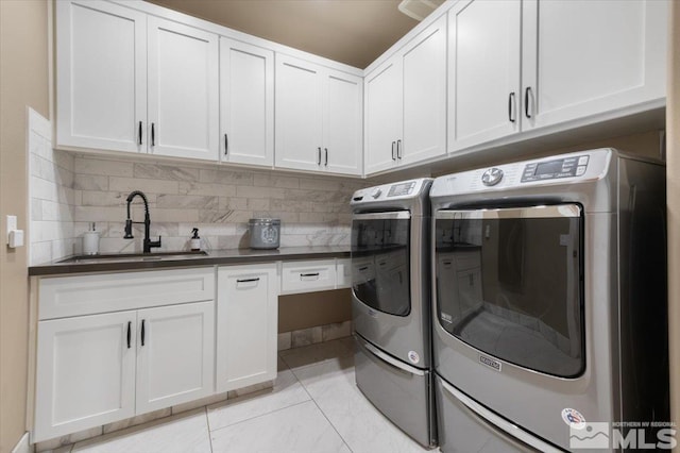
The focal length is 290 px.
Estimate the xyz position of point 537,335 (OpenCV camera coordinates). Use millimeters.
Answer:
(674, 372, 993)

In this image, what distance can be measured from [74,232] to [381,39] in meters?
2.80

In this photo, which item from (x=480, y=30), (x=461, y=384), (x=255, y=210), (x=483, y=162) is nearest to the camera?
(x=461, y=384)

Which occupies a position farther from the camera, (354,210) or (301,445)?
(354,210)

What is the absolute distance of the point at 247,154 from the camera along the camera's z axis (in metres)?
2.14

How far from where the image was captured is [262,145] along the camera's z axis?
2.20m

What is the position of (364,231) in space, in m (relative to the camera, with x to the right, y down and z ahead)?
(0.16, 0.03, 1.86)

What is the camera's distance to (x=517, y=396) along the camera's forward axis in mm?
1051

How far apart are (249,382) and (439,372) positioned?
119 centimetres

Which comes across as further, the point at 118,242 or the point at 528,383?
the point at 118,242

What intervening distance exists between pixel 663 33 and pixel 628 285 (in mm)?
850

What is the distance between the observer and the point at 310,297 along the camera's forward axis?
9.01 ft

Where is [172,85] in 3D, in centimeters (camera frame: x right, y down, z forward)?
(-109, -91, 188)

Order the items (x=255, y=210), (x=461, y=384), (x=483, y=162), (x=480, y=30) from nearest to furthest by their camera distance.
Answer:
(x=461, y=384) → (x=480, y=30) → (x=483, y=162) → (x=255, y=210)

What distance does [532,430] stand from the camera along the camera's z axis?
1010 mm

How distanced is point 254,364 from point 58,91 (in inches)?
76.3

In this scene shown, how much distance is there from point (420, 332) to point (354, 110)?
6.36 feet

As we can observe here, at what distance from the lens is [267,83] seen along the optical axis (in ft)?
7.22

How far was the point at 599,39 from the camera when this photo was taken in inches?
44.3

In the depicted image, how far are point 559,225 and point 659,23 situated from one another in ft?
2.54

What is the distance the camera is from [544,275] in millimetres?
969

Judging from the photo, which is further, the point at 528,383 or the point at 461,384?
the point at 461,384

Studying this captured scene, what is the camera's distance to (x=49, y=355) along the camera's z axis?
1.40 meters
